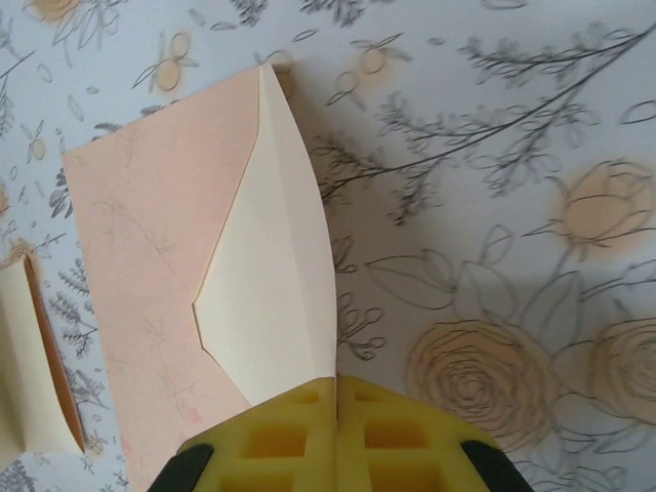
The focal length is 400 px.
The z-distance from the camera to the point at 124,381 is 180 millimetres.
The point at 338,180 appears at a camera distance of 117 millimetres.
Measured in 3D, the distance from the point at 360,412 to the point at 124,381 is 148 millimetres.
Between the point at 360,412 and the point at 179,137, the one that lies farther from the camera is the point at 179,137.
